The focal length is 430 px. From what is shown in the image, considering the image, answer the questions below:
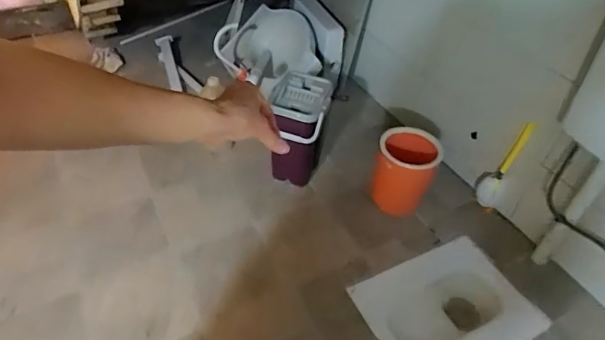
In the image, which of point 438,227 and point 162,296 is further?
point 438,227

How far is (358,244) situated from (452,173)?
586mm

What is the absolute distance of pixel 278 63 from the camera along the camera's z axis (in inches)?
87.22

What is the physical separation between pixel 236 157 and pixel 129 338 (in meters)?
0.763

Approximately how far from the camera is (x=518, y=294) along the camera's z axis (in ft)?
4.776

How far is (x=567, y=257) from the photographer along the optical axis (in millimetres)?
1431

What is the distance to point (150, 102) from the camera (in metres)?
0.410

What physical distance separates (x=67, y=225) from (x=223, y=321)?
749mm

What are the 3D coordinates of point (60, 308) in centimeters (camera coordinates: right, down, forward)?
(-72.6, 41.7, 129.5)

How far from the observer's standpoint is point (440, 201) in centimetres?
170.5

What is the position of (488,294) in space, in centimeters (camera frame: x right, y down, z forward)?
(64.2, 43.0, 149.1)

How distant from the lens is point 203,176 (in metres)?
1.682

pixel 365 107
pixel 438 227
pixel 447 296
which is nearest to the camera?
pixel 447 296

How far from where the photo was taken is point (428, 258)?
1.557 meters

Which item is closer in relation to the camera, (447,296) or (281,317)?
(281,317)

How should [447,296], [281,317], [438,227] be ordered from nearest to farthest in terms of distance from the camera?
[281,317] < [447,296] < [438,227]

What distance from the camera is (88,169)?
1678 mm

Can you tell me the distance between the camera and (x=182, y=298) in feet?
4.463

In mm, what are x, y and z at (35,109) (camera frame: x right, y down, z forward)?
(-203, -46, 327)

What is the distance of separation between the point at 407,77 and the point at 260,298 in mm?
1165

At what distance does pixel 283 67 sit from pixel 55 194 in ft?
3.885

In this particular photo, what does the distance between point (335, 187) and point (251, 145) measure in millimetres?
383
